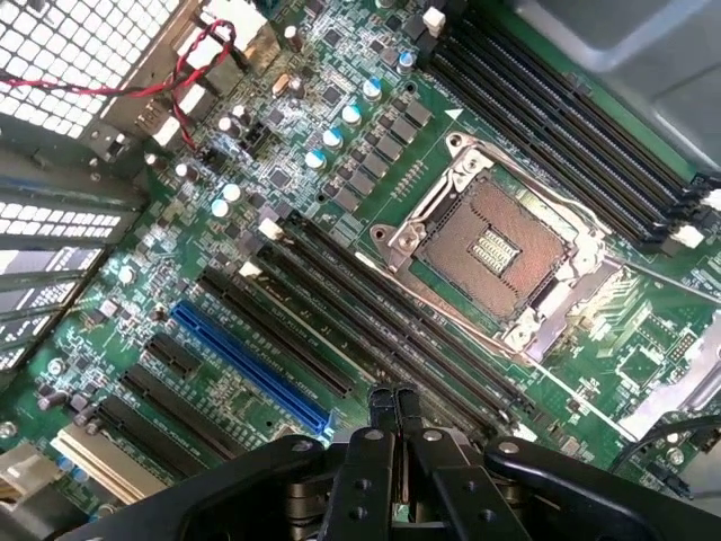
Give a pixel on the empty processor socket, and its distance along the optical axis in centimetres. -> (496,244), 21.0 cm
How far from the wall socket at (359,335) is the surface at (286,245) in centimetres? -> not in view
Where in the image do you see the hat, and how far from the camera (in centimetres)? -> not found
